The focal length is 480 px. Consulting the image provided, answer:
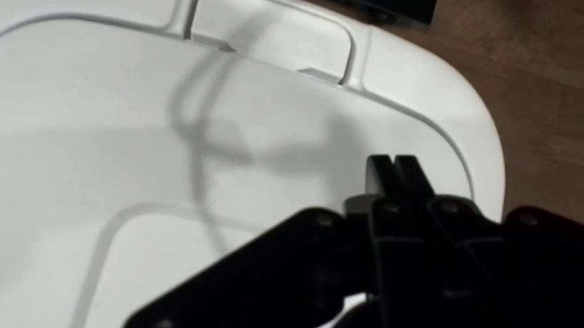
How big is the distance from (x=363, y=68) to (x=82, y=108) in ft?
0.463

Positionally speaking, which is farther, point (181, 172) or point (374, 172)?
point (181, 172)

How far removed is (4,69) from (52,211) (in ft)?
0.228

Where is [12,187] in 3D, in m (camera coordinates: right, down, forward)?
(-0.127, 0.011, 0.224)

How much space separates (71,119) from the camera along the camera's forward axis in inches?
9.06

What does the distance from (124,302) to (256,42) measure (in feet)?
0.465

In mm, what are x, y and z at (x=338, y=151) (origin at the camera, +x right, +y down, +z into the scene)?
(24, -7, 251)

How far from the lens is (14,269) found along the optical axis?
0.731 ft

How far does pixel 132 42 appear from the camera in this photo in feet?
0.775

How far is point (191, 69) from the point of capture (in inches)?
9.46

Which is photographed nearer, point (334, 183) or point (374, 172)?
point (374, 172)

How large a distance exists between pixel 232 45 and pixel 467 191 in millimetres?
149

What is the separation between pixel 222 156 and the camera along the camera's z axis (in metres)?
0.241

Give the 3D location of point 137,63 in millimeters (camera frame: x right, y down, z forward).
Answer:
(-75, -49, 236)

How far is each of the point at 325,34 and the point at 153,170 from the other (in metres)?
0.112

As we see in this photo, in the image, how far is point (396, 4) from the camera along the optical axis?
88.8 centimetres

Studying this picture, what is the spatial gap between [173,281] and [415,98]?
6.12 inches

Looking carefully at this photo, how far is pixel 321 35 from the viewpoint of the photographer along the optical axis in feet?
0.822

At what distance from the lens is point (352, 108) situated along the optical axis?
0.253 m

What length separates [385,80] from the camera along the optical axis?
255 millimetres
